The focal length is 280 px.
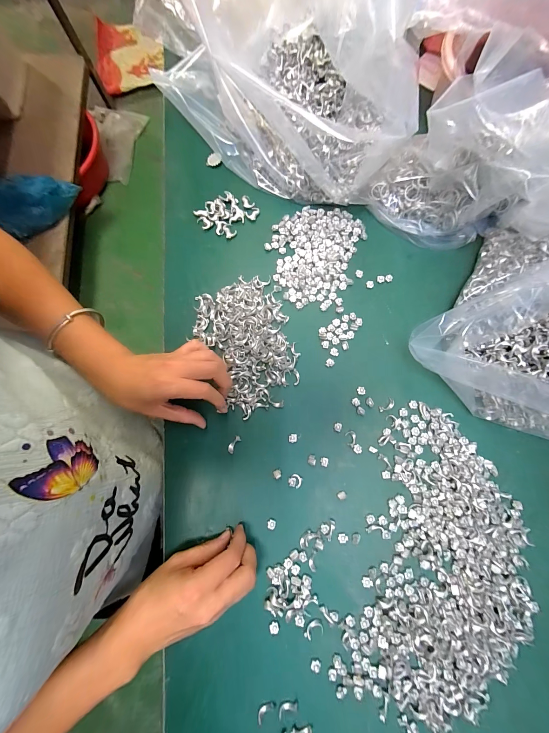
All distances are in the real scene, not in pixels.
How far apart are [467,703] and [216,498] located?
30.5 centimetres

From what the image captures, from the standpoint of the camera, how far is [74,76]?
42.71 inches

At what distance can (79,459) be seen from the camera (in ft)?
0.605

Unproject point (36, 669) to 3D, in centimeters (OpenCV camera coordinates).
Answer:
(-13.3, 17.0, 15.6)

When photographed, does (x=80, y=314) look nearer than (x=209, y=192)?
Yes

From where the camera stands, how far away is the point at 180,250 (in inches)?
14.53

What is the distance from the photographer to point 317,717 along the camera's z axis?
0.271 m

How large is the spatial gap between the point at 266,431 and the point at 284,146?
0.348 meters

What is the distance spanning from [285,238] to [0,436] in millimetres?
340

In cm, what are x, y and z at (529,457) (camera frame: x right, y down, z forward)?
(28.7, 10.2, 31.5)

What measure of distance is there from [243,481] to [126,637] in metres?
0.153

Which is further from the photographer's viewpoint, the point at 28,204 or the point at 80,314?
the point at 28,204

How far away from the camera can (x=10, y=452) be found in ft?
0.498

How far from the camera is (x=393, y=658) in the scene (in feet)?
0.911

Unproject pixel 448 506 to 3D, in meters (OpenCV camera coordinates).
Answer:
(0.188, 0.151, 0.303)

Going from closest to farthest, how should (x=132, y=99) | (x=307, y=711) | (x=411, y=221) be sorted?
1. (x=307, y=711)
2. (x=411, y=221)
3. (x=132, y=99)

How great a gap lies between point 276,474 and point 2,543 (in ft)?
0.725

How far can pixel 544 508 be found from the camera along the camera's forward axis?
309mm

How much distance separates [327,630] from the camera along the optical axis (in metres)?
0.282

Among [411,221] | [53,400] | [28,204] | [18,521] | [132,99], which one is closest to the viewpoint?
[18,521]

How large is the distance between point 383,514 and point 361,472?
0.048 m

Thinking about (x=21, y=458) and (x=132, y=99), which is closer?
(x=21, y=458)

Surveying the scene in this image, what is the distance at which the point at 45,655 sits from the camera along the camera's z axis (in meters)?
0.160
